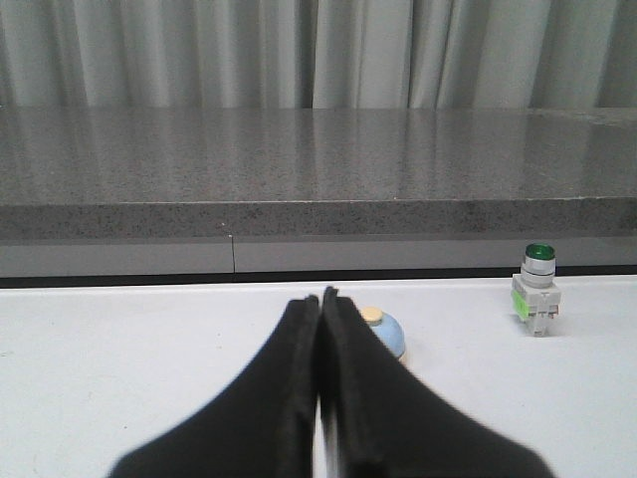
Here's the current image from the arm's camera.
The bell @ (387, 332) is how far from the camera in meters?
0.400 m
Which is closest to the camera between the surface at (550, 211) and the surface at (174, 382)?
the surface at (174, 382)
In this picture, how far from the camera is the surface at (347, 82) in meters?
1.104 m
What's the z-distance of the surface at (412, 444) from the camera in meters?
0.062 m
Estimate depth: the surface at (67, 70). I need it in meters.
1.084 m
Distance, the bell @ (387, 332) to the surface at (67, 70) in meters?
1.007 m
Work out how far the surface at (550, 211) is from the surface at (51, 306). I need it in meters.
0.526 m
